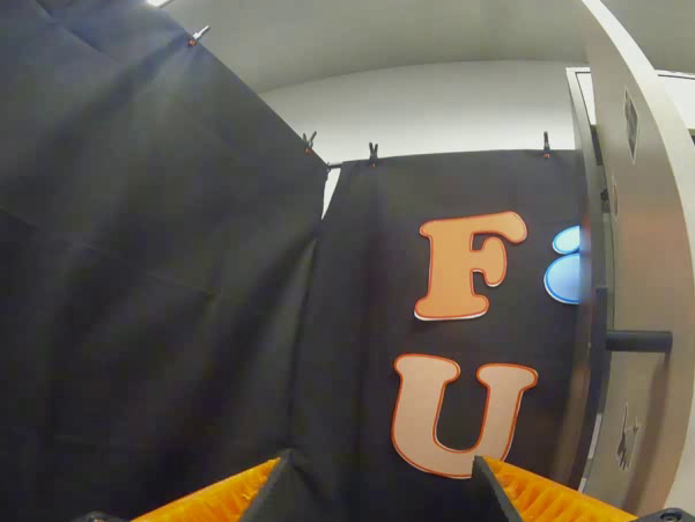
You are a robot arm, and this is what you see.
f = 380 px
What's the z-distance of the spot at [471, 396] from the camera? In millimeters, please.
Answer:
730
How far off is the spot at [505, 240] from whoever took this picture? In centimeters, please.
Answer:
84.7
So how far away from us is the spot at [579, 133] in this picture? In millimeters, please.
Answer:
380
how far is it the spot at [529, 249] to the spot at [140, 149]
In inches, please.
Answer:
33.4
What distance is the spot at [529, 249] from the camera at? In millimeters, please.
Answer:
809
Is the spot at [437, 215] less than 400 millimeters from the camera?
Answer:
No
